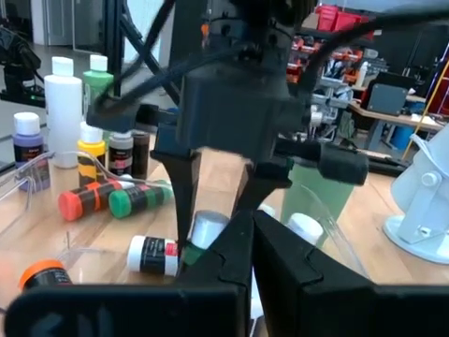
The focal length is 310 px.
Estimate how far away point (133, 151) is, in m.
0.448
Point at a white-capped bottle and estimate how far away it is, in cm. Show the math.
Pixel: (62, 84)
Edge pixels: (63, 57), (63, 168)
Size in pixels = 168 − 57 = 111 px
True size ≈ 16.4 cm
Depth = focal length × true size / size in pixels = 310 × 16.4 / 111 = 45.8 cm
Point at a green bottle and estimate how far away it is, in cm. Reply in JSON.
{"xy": [97, 78], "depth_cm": 50.8}
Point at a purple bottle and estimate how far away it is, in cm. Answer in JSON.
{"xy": [28, 139], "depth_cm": 37.9}
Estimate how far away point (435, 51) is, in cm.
352.5
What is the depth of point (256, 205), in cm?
21.3
